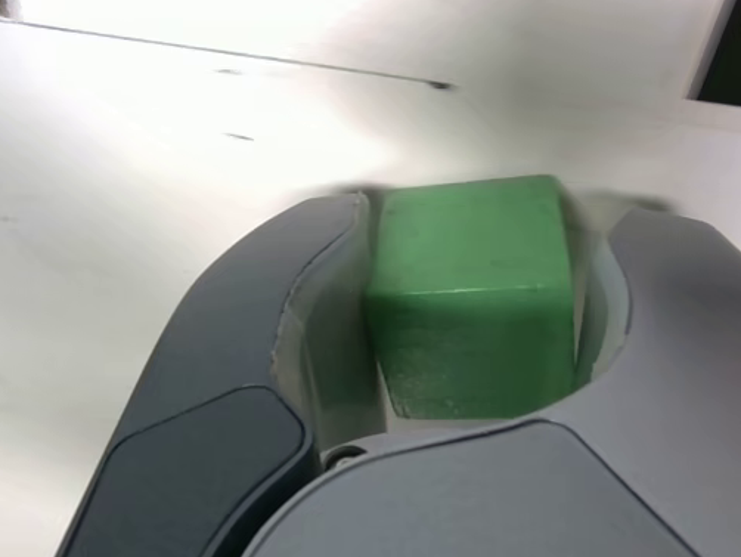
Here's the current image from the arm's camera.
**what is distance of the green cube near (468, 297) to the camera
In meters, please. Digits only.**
0.111

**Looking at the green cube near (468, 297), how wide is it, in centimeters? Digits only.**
4.0

